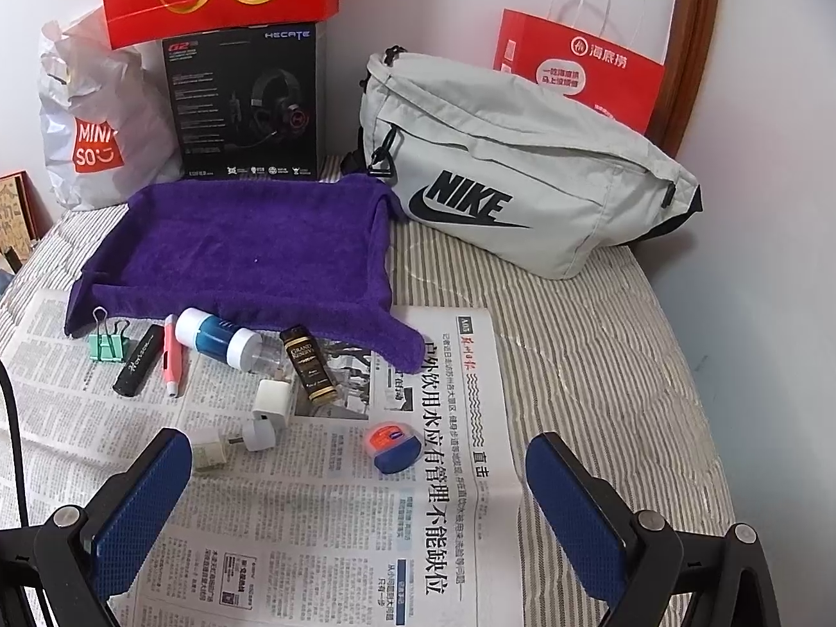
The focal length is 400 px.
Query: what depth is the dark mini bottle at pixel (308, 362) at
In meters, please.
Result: 0.333 m
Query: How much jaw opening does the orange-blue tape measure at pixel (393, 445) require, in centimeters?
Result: 3.8 cm
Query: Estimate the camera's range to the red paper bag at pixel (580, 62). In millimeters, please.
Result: 371 mm
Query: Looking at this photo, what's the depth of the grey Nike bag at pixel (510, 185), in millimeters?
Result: 377 mm
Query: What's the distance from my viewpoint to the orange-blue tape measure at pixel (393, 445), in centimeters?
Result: 27.2 cm
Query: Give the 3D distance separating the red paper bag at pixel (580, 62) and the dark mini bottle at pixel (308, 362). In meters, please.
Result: 0.497 m
